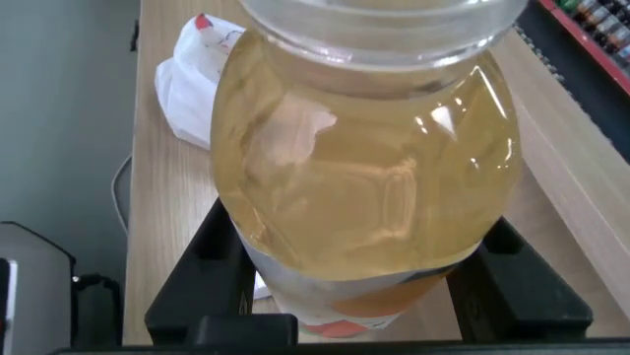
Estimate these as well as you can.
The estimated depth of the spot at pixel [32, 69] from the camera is 114.4 cm.
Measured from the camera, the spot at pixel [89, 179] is 103.4 cm away.
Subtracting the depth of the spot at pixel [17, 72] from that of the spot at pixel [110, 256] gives -16.1 cm.
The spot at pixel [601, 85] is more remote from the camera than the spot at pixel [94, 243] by 74.6 cm.
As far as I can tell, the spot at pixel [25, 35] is 119.7 cm from the camera.
